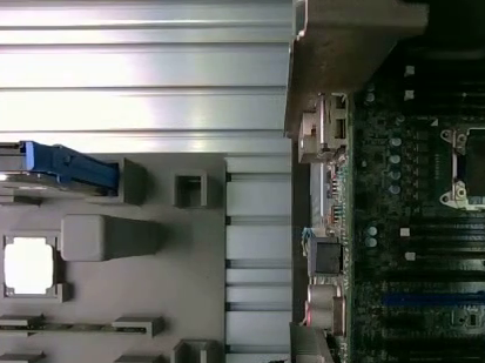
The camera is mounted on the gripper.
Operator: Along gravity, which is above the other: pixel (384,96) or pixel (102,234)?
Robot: Pixel (102,234)
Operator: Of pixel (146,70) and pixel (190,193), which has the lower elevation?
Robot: Pixel (146,70)
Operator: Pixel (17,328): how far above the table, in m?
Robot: ~0.03 m
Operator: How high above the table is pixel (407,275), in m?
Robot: ~0.02 m
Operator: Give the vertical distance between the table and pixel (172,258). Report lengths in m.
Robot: ~0.00 m
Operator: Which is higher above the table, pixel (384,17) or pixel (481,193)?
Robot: Pixel (384,17)
